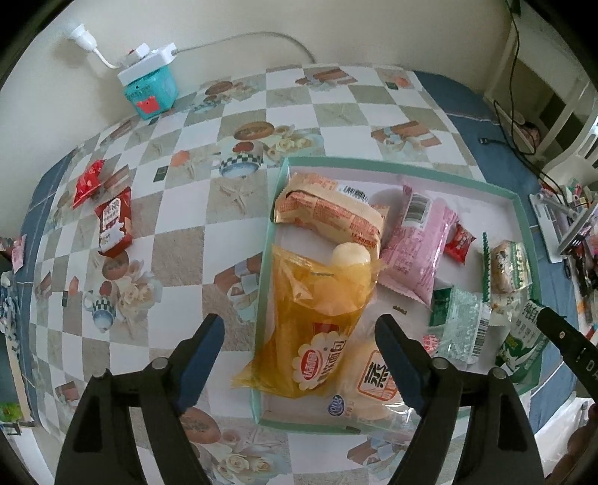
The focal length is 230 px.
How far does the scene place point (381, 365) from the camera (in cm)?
12.2

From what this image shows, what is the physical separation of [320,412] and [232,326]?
103mm

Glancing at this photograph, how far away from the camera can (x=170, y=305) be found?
192mm

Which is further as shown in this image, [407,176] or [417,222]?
[407,176]

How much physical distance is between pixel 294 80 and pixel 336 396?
0.423m

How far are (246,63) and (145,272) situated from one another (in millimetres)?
400

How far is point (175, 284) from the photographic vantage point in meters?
0.199

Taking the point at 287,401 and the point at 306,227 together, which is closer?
the point at 287,401

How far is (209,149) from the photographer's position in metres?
0.254

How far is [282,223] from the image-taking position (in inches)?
8.05

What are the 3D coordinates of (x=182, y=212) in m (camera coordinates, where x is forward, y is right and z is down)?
(0.225, -0.126, -0.048)

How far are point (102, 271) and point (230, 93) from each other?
1.090ft

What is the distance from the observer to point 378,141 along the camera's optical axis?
0.792 ft

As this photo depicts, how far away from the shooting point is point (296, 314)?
11.0cm

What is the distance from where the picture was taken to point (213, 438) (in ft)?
0.485

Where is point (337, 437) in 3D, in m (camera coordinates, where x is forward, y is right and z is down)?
(0.145, 0.033, 0.151)

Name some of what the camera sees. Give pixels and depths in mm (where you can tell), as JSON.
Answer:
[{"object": "checked bench", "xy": [224, 187], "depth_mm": 231}, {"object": "red sachet", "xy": [114, 220], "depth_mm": 204}, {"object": "smaller red packet", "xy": [87, 181]}, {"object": "orange snack bag", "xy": [317, 316], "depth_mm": 109}, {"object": "pink packet", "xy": [415, 246], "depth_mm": 155}, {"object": "tan bread pack", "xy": [329, 212], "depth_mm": 167}]

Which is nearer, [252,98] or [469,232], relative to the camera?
[469,232]
